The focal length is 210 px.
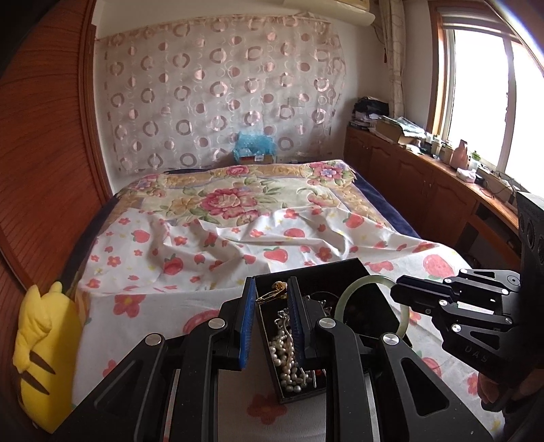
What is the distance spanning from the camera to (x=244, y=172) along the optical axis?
1210mm

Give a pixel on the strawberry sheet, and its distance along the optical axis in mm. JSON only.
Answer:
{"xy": [169, 245], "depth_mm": 650}

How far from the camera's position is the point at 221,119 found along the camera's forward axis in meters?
1.64

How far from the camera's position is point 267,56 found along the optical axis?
135.4 cm

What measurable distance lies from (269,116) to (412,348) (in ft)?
6.50

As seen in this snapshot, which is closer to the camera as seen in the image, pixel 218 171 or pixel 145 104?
pixel 218 171

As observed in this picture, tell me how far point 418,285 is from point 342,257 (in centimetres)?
52.6

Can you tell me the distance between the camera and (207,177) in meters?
1.17

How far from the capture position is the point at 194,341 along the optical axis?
67 millimetres

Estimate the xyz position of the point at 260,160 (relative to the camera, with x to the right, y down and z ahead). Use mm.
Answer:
(-94, -600, 1718)

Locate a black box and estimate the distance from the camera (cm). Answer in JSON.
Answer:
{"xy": [326, 272], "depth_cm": 22.7}

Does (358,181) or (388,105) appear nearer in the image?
(358,181)

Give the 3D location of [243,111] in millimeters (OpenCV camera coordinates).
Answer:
(-255, -1084, 1652)

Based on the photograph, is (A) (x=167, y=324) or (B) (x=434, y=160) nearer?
(A) (x=167, y=324)

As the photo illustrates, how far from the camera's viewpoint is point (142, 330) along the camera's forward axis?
7.89 inches

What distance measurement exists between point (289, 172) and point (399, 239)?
0.83 m

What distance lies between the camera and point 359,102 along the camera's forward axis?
169.4cm

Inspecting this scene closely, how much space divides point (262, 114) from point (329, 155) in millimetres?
824

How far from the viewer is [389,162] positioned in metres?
1.47
